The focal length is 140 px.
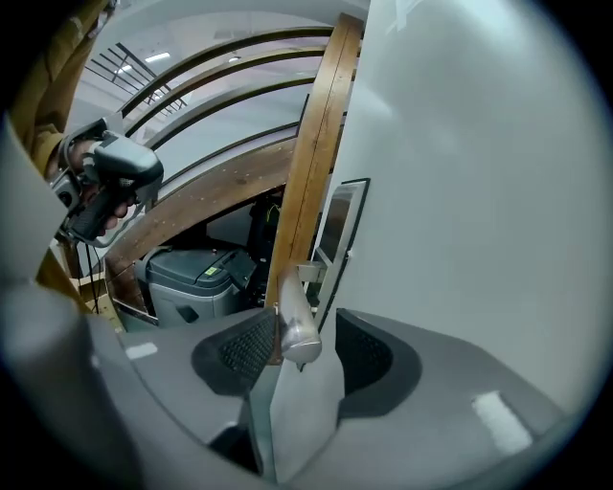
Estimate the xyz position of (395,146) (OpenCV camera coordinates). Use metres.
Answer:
(0.078, -0.085, 0.103)

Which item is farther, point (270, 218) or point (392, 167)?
point (270, 218)

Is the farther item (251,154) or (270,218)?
(270,218)

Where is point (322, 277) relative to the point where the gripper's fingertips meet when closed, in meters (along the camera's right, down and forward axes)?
(0.026, -0.010, 0.072)

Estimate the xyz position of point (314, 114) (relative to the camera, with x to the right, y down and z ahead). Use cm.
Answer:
(3.0, -50.5, 45.8)

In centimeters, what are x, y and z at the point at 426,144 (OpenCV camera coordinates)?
(8.2, -6.7, 7.1)

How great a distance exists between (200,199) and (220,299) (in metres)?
0.492

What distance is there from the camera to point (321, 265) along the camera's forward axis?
184 mm

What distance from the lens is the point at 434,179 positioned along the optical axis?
67 millimetres

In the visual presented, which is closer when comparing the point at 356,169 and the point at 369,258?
the point at 369,258

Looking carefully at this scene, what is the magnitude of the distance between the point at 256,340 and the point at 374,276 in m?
0.099

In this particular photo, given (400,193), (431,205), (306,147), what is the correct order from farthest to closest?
(306,147) > (400,193) > (431,205)

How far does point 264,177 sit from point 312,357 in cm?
70.7

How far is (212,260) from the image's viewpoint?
71.2cm

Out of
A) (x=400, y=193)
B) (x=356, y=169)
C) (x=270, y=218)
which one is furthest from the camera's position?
(x=270, y=218)

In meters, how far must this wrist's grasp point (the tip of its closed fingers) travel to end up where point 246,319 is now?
0.045

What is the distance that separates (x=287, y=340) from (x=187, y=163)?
36.60 inches

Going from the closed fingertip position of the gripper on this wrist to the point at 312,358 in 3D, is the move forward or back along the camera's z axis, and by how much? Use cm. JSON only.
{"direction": "back", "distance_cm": 2.3}

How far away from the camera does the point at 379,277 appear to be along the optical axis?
0.106 metres

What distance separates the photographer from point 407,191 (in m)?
0.090

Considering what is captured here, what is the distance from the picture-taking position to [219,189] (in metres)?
0.610

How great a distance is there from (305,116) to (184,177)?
0.634m

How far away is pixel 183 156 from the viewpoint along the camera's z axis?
56.1cm

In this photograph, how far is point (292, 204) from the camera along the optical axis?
0.555 m

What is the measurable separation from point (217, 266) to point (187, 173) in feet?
1.646

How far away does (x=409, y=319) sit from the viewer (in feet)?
0.232

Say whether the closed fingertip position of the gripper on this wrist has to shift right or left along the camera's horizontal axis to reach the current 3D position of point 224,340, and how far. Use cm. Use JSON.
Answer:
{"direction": "left", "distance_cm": 2.9}
